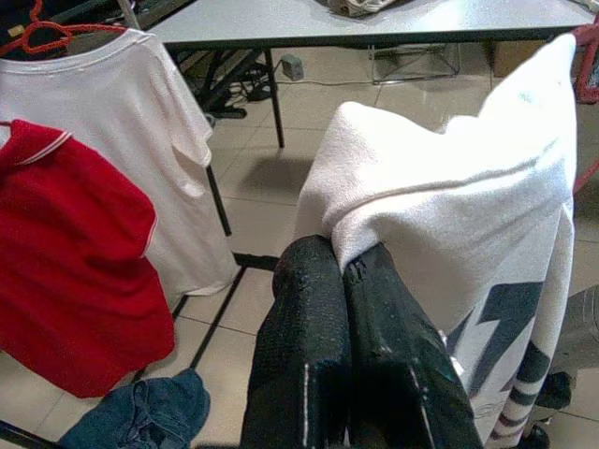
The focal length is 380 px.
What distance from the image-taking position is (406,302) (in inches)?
2.68

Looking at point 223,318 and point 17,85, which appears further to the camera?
point 223,318

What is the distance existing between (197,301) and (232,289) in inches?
4.45

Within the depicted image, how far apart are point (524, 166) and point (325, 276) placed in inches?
2.65

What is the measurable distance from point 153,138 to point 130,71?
14.0 cm

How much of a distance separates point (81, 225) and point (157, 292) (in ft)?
0.84

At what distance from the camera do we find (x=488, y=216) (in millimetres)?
98

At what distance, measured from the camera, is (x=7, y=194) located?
0.55 meters

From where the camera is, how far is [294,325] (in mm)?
59

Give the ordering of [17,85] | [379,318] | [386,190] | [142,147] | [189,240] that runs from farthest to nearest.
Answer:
1. [189,240]
2. [142,147]
3. [17,85]
4. [386,190]
5. [379,318]

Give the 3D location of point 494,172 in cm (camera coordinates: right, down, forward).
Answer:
(4.8, -1.3, 9.5)

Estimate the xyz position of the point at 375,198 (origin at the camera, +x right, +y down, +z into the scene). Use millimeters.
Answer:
(16, -6, 85)

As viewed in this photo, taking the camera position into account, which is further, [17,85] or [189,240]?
[189,240]

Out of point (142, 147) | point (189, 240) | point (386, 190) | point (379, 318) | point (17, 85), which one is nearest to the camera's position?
point (379, 318)

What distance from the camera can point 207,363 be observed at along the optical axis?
41.27 inches

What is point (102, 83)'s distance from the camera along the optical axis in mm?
702

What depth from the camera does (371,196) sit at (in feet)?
0.28

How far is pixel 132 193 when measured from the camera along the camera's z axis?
65.3 cm

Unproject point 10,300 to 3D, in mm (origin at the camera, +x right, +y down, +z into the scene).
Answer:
(-496, 129, 643)

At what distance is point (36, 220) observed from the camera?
1.942 ft

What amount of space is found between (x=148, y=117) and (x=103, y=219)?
255 millimetres

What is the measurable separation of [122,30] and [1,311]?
536 mm

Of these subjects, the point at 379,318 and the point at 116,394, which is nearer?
the point at 379,318
